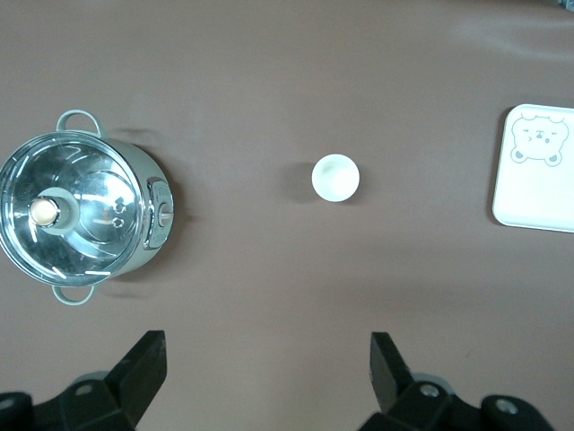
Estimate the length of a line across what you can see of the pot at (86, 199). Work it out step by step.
Actual span ≈ 26.3 cm
Opposite edges: (20, 268), (139, 149)
Apparent span = √((139 - 20)² + (268 - 149)²) = 168 px
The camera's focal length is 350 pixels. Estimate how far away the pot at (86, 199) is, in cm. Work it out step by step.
Distance from the camera = focal length × actual span / apparent span = 350 × 26.3 / 168 = 54.8 cm
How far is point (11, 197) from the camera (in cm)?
53.8
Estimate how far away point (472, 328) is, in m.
0.660
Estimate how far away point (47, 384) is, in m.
0.695
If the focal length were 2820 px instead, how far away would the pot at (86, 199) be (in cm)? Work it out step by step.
Distance from the camera = focal length × actual span / apparent span = 2820 × 26.3 / 168 = 441.5 cm
